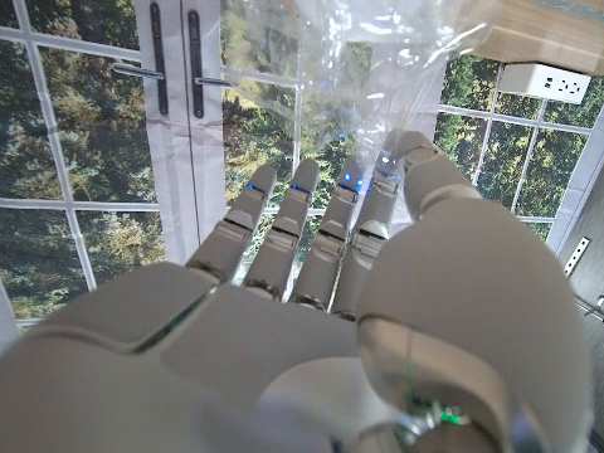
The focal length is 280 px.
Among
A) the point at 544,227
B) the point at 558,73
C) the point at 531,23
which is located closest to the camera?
the point at 531,23

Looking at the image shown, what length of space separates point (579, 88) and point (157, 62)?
27.55 inches

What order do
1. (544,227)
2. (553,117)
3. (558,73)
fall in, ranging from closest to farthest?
(558,73)
(553,117)
(544,227)

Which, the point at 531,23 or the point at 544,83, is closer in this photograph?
the point at 531,23

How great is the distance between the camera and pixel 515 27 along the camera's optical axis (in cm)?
28.8

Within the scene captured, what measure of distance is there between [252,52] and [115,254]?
376 millimetres

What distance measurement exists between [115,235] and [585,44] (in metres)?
0.711

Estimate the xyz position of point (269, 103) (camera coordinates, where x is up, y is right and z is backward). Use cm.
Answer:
(17.8, -4.6, -46.2)

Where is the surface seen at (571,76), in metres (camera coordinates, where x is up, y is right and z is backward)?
(0.246, 0.474, -0.429)

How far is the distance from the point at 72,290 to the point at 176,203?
0.228m

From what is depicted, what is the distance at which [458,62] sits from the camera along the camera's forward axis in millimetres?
477

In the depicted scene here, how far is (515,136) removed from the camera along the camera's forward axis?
21.14 inches

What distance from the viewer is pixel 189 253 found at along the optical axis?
1.759ft

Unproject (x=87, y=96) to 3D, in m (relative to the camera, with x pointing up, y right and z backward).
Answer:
(0.161, -0.283, -0.436)

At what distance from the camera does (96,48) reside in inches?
16.42

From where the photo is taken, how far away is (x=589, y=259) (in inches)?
51.73

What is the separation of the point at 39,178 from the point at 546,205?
38.26 inches

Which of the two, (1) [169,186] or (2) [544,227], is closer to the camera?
(1) [169,186]

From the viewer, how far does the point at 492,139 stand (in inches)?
21.02

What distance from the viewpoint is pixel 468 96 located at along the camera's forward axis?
1.641 ft

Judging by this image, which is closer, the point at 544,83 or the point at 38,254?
the point at 544,83

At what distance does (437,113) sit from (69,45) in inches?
21.73

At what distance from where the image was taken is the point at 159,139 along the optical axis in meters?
0.459
